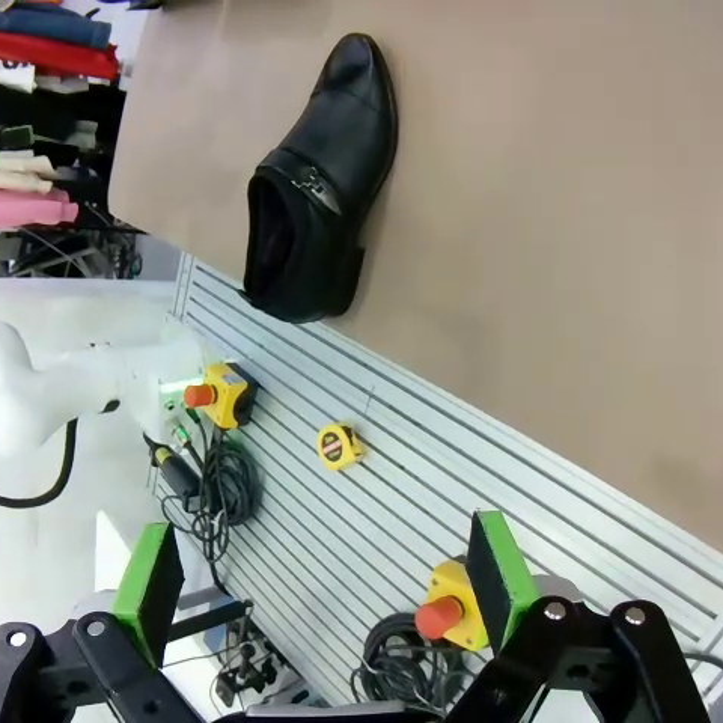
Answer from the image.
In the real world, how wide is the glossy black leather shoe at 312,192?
around 10 cm
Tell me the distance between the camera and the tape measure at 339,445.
around 70 cm
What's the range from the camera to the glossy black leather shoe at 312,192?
around 43 cm
